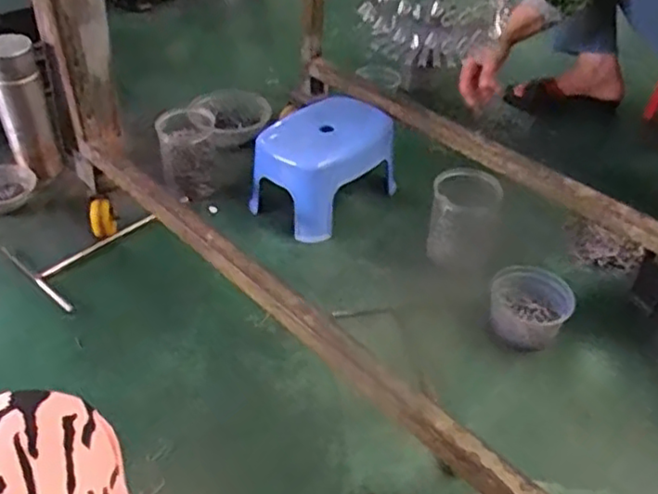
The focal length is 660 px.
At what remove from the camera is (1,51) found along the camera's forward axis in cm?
108.9

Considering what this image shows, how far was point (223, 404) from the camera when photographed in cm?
90.0

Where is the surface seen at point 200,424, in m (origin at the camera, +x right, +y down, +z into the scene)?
(-0.170, 0.235, 0.875)

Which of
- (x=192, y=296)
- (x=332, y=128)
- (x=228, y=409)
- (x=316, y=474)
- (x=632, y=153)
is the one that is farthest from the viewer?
(x=632, y=153)

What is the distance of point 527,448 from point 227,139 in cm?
82.0

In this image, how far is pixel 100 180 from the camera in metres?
1.071

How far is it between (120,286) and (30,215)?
262mm

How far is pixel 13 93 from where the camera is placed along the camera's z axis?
113.3cm

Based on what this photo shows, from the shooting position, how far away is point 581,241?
111.2 cm

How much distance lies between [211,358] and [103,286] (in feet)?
0.714

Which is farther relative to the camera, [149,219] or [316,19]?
[316,19]

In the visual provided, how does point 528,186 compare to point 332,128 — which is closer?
point 528,186

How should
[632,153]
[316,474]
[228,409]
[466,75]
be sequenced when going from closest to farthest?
[316,474] → [228,409] → [466,75] → [632,153]

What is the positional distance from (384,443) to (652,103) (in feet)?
3.579

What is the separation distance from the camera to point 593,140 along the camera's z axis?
1.519 meters

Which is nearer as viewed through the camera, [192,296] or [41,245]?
[192,296]

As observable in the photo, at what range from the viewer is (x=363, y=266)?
1.061 metres

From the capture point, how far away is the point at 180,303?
3.364 feet

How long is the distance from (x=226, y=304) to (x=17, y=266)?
372 millimetres

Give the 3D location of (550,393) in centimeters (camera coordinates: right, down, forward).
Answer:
(28.8, 19.0, 86.0)

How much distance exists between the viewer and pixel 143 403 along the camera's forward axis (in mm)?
898

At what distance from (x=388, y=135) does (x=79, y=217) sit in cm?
56.9

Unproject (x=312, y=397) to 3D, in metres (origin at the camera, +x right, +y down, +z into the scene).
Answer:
(-0.022, 0.201, 0.880)
